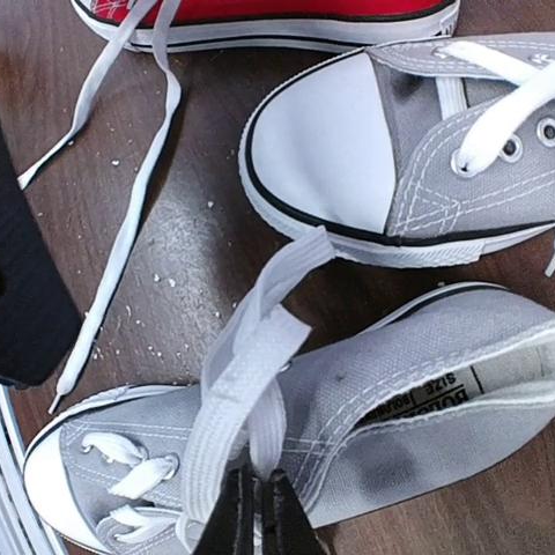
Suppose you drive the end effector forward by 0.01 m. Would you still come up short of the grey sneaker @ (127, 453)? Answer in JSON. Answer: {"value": true}
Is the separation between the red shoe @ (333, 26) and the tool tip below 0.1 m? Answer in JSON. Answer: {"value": false}
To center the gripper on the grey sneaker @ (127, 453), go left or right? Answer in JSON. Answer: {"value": "left"}
